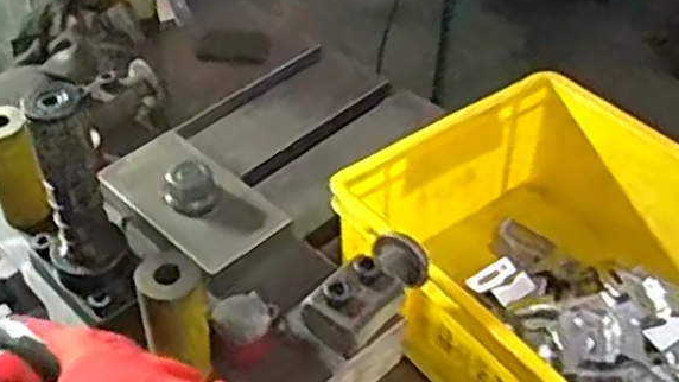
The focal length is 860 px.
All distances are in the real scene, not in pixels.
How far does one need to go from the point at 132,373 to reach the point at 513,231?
21.43 inches

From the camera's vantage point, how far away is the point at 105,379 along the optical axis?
37.7 cm

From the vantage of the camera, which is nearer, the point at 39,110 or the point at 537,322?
the point at 39,110

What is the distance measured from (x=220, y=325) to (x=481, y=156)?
37.4cm

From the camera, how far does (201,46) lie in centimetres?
108.9

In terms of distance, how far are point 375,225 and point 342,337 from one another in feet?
0.469

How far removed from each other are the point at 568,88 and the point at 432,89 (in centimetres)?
158.4

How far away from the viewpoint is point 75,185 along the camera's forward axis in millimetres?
548

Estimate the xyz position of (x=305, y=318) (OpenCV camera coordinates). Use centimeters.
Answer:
(-2.5, 8.8, 59.7)

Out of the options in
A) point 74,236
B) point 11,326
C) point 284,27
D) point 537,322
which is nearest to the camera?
point 11,326

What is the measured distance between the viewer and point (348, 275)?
0.587 m

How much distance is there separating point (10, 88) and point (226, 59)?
0.922 ft

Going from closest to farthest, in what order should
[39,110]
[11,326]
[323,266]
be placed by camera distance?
[11,326], [39,110], [323,266]

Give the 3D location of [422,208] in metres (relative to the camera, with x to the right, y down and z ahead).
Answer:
(0.072, 0.015, 0.802)

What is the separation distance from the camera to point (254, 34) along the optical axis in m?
1.145

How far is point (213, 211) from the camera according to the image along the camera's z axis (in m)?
0.659

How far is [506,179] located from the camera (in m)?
0.894

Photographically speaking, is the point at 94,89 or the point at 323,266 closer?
the point at 323,266

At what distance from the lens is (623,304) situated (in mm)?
726

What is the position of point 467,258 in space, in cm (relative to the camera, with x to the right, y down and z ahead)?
(11.5, 6.2, 82.8)

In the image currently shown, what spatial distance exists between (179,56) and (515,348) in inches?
24.31

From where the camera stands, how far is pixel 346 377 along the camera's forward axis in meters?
0.597
